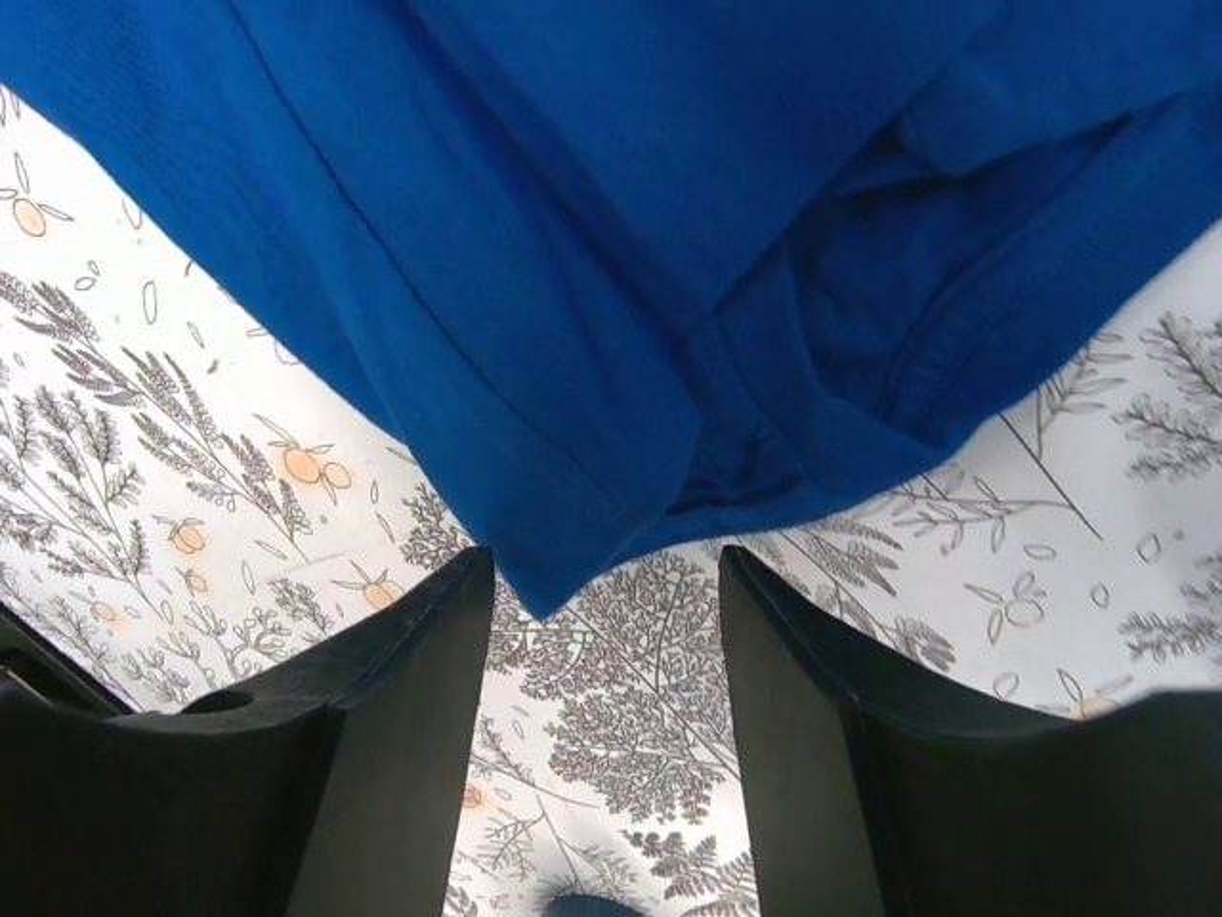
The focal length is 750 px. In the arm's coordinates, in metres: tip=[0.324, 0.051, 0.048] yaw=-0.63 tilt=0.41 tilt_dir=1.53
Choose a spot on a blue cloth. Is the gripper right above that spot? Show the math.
Blue cloth: at (673, 272)
Spot straight below the gripper: (612, 544)
Offset right in the image ≈ 0.009 m
Offset up in the image ≈ 0.054 m
Image right, in the arm's axes = (cos(yaw), sin(yaw)) = (cos(-0.63), sin(-0.63)) = (0.808, -0.589)
Image up, in the arm's axes = (-sin(yaw), cos(yaw)) = (0.589, 0.808)
Move = offset right × image right + offset up × image up = 0.009 × (0.808, -0.589) + 0.054 × (0.589, 0.808) = (0.039, 0.038) m
Target = tip + move = (0.324, 0.051) + (0.039, 0.038) = (0.363, 0.089) m
Distance to move = √(0.039² + 0.038²) = 0.054 m
Lined up (within 0.02 m)? 0.054 ≥ 0.02, so no
